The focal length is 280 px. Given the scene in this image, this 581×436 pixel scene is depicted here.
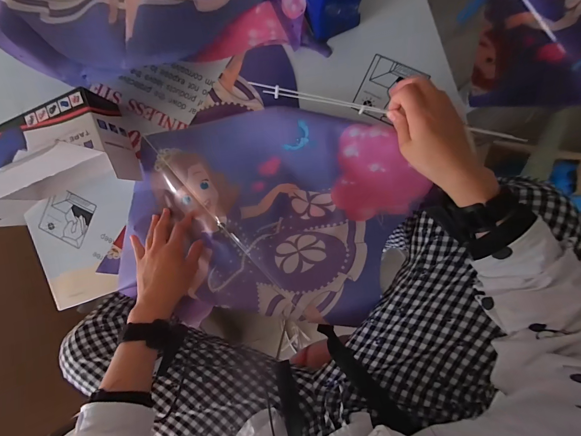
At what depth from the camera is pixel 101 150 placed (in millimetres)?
416

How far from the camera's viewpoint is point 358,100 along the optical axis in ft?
1.46

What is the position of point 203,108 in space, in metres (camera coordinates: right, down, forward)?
(-0.149, -0.188, 0.472)

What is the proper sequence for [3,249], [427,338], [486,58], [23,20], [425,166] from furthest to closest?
[3,249] → [486,58] → [23,20] → [427,338] → [425,166]

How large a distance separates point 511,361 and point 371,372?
162 mm

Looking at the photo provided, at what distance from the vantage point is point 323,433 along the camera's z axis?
1.165 ft

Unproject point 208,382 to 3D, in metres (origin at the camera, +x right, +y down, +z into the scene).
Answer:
(-0.125, 0.252, 0.423)

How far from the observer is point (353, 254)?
0.47 metres

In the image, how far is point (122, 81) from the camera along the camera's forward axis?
1.593 ft

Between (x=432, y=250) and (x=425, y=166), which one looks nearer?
(x=425, y=166)

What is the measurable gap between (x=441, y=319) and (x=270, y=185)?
0.32 metres

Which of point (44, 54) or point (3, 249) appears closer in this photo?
point (44, 54)

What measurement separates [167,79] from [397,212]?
451mm

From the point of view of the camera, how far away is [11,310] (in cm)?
70.5

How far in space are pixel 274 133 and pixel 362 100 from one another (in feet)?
0.49

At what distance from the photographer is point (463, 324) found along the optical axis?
0.36 meters

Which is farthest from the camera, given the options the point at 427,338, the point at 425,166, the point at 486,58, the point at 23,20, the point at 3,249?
the point at 3,249

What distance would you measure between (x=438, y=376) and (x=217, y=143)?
18.55 inches

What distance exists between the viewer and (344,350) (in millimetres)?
412

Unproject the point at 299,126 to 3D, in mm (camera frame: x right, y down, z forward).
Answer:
(15, -144, 436)

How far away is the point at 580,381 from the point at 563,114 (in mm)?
828

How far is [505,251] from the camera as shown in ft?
1.00

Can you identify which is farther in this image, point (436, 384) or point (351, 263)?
point (351, 263)
